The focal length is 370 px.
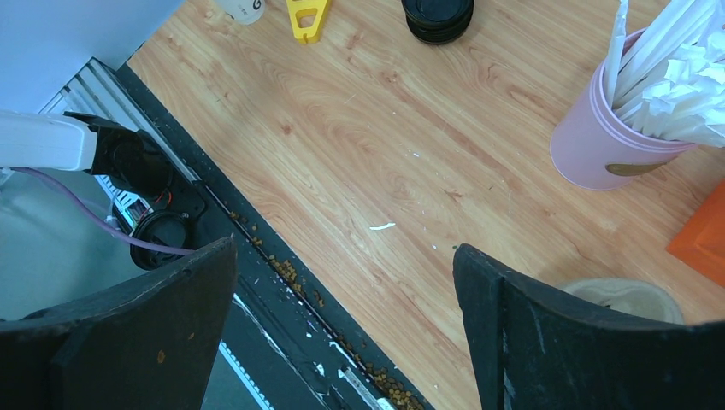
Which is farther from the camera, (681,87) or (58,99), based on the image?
(58,99)

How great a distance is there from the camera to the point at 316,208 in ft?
1.685

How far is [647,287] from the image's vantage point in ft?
1.074

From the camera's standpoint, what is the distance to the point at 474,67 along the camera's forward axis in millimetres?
503

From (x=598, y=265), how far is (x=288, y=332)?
388 mm

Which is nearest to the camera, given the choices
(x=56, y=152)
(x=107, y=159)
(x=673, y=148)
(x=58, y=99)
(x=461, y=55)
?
(x=673, y=148)

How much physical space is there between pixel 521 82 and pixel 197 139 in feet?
1.607

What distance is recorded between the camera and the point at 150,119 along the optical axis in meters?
0.642

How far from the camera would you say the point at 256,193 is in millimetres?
542

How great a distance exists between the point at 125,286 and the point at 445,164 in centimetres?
43.3

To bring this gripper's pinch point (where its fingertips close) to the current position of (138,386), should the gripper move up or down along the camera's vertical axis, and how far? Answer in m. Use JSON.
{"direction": "down", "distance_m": 0.024}

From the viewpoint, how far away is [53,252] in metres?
0.609

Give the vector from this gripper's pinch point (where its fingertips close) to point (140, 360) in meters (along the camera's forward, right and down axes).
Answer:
(-0.065, -0.044, 0.018)

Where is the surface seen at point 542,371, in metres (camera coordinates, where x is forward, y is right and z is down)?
(0.076, 0.038, 0.035)

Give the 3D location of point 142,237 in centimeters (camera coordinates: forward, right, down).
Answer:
(53.9, -32.0, 5.2)

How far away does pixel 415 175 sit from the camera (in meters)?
0.490

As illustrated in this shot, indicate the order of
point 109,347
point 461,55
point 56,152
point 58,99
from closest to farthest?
point 109,347 < point 56,152 < point 461,55 < point 58,99

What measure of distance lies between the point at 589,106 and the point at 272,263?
425 mm

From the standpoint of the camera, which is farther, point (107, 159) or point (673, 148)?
point (107, 159)

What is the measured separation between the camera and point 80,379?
0.066 metres

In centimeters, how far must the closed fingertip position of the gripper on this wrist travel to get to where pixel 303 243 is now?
36.7

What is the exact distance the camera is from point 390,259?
475mm

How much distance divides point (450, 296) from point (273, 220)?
262 mm

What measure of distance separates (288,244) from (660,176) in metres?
0.466

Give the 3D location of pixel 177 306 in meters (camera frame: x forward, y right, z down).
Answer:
(0.100, -0.050, 0.028)

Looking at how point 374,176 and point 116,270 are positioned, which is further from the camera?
point 116,270

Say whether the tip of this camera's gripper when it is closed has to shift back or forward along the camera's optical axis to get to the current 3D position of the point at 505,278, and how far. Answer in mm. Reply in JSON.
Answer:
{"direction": "back", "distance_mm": 50}
